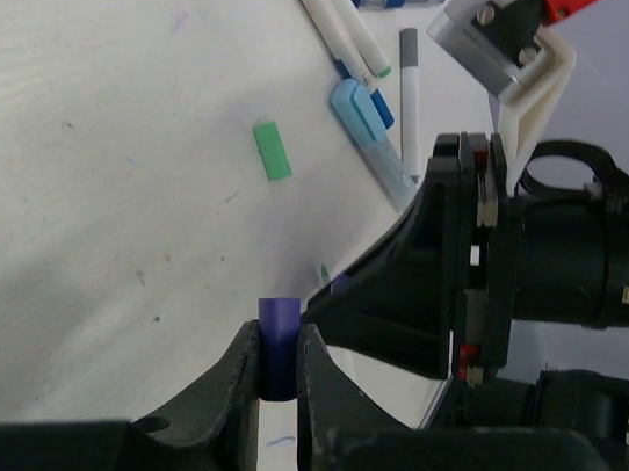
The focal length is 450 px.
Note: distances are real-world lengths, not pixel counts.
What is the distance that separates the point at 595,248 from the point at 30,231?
0.210 metres

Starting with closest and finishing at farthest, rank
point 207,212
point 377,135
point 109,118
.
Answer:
point 109,118 < point 207,212 < point 377,135

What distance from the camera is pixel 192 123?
21.3 cm

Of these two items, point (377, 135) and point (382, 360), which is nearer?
point (382, 360)

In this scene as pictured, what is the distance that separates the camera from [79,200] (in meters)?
0.172

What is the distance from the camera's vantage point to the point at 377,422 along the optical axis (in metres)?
0.073

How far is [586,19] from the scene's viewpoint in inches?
18.71

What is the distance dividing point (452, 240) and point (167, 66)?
0.144 meters

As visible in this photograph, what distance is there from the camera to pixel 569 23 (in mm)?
485

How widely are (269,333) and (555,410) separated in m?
0.349

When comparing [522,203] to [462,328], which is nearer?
[522,203]

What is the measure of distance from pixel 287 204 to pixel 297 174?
0.020 metres

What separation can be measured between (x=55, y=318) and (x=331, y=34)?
22.1cm

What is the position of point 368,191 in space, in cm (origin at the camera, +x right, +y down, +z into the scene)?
(3.9, -3.1, 33.0)

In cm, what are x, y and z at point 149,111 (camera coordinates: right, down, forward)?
(-7.1, -5.3, 19.6)

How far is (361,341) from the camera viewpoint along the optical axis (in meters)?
0.228

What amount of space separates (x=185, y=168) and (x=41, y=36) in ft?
0.239

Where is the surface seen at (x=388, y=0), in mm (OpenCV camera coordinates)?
(54, -171, 335)

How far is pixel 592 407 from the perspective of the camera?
1.182 feet

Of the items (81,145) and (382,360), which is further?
(382,360)

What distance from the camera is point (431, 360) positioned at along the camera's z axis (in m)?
0.210

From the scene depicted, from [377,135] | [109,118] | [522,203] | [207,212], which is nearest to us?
[522,203]

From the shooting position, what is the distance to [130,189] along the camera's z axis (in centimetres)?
18.8
